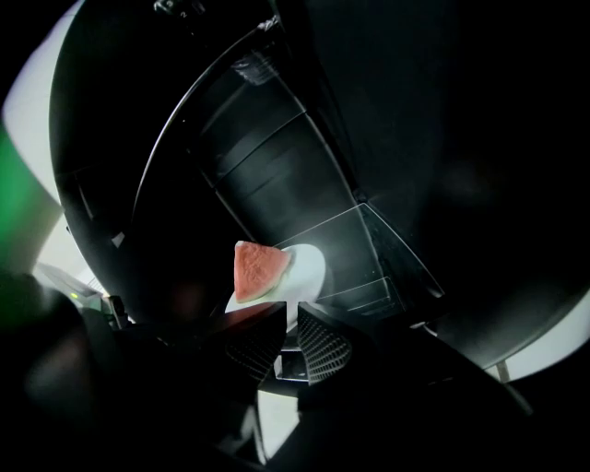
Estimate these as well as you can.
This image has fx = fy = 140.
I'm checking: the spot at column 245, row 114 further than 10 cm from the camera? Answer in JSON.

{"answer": true}

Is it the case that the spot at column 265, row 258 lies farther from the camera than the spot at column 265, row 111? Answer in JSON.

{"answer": false}

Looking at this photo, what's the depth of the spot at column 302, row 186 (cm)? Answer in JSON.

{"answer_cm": 29.4}

